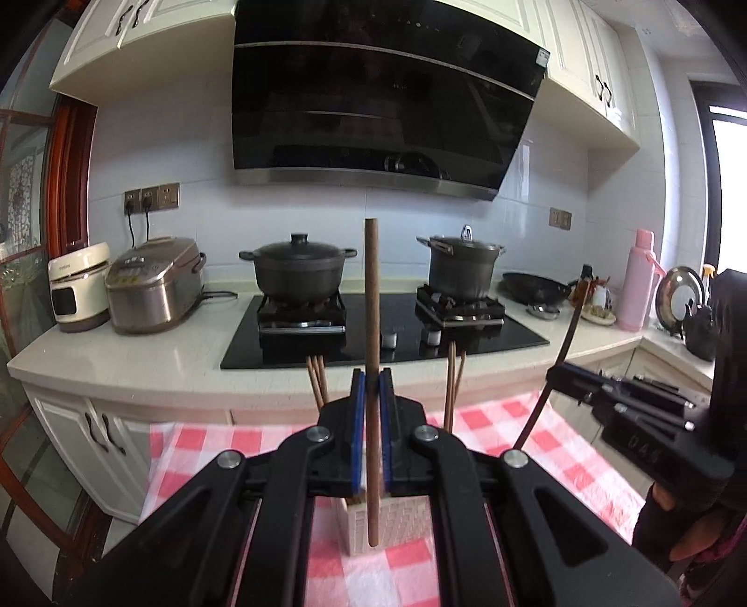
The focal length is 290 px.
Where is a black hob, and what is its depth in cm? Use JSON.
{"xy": [250, 350], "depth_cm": 56.1}
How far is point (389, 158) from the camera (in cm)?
80.2
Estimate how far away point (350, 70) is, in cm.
56.5
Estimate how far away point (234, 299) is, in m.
0.862
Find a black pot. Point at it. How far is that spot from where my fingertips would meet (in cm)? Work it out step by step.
Where the fingertips would meet: at (371, 382), depth: about 13.1 cm
Black pot: at (299, 271), depth: about 62.1 cm
Forward = object depth - fingertip depth = 62.1 - 13.1 = 49.0 cm
Right of the fingertips: about -16.1 cm
Down from the fingertips: about -11.5 cm
Total distance = sqrt(forward^2 + right^2 + down^2) = sqrt(49.0^2 + (-16.1)^2 + (-11.5)^2) = 52.8 cm
